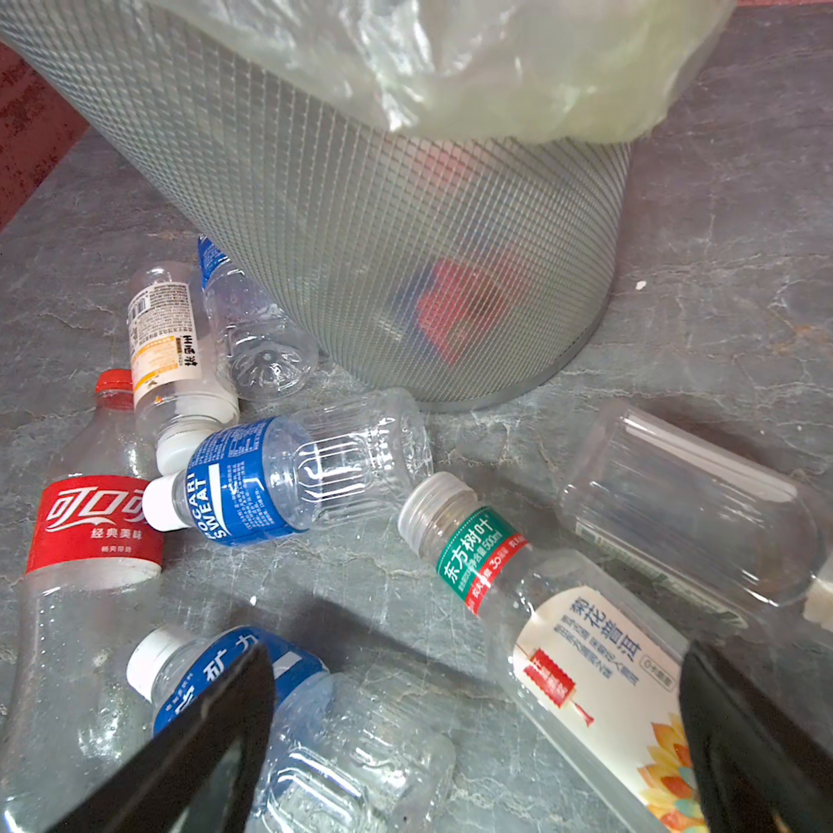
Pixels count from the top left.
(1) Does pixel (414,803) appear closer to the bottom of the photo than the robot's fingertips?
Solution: Yes.
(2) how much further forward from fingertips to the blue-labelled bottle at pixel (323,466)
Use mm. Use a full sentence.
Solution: Along where the gripper points, the separation between its tips and the blue-labelled bottle at pixel (323,466) is 136 millimetres.
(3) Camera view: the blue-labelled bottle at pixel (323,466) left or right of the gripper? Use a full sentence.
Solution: In the photo, the blue-labelled bottle at pixel (323,466) is found to the left of the gripper.
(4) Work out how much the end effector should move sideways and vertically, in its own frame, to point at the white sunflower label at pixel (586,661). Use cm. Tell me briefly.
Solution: Shift 4.5 centimetres right and 7.0 centimetres down.
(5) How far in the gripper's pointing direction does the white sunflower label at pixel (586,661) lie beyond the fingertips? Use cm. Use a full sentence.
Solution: Along where the gripper points, the separation between its tips and the white sunflower label at pixel (586,661) is 5.3 centimetres.
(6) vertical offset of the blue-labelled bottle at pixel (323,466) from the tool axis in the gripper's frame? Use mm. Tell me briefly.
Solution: Shift 44 millimetres down.
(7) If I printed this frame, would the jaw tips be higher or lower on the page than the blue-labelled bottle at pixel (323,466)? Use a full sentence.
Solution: In the frame, the jaw tips appear lower than the blue-labelled bottle at pixel (323,466).
